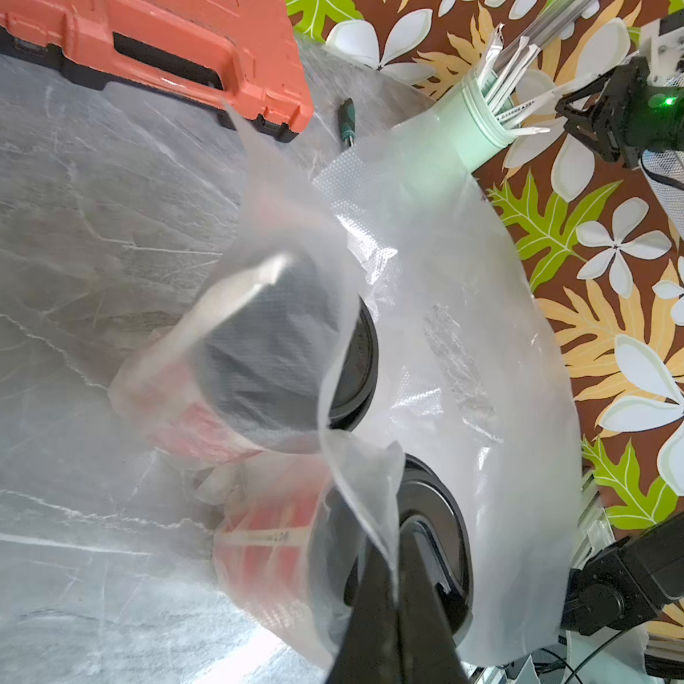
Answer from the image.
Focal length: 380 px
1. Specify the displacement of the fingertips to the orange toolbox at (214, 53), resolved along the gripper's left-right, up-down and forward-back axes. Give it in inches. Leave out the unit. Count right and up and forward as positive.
-6.4, 5.8, 14.1
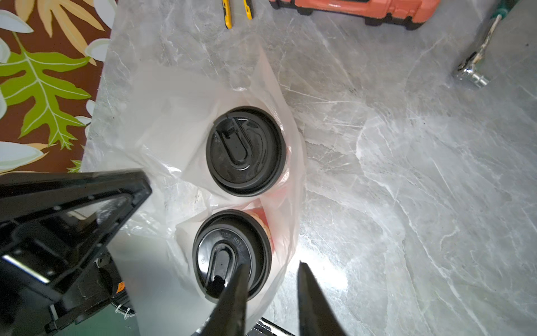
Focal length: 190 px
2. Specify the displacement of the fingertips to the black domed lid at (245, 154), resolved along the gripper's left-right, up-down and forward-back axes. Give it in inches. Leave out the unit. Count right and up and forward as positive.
-0.9, 0.6, 4.3
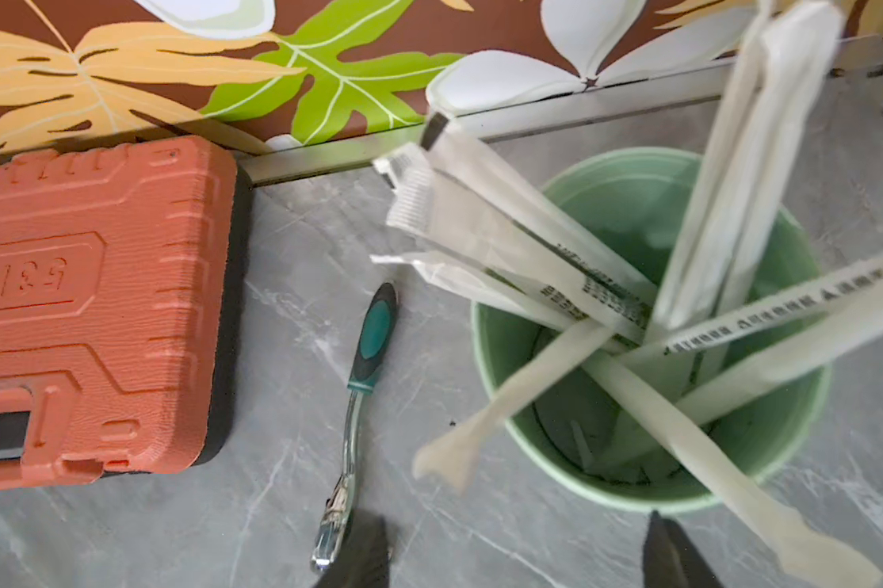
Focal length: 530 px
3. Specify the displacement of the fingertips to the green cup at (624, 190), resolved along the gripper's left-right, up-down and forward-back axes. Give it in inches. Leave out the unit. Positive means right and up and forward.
1.7, 0.7, 4.9
